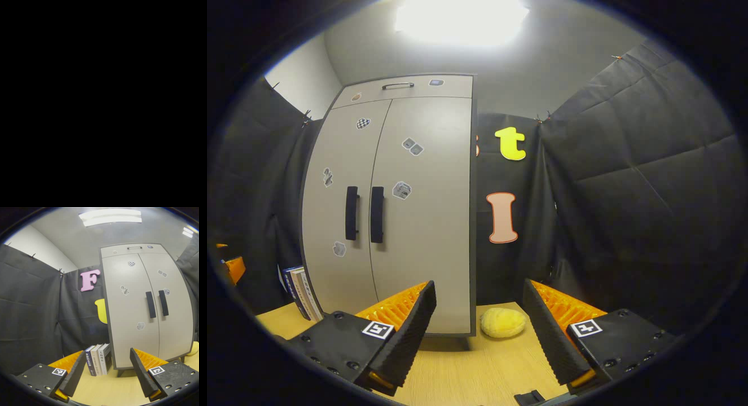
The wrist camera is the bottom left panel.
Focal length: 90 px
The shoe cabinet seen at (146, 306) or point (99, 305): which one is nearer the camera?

The shoe cabinet seen at (146, 306).

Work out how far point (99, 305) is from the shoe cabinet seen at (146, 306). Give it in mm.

About 716 mm.

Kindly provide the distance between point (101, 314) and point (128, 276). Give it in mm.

About 669 mm.

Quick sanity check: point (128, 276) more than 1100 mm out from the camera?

No.

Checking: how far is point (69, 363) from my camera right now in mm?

About 91 mm.

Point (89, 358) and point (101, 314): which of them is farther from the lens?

Point (101, 314).

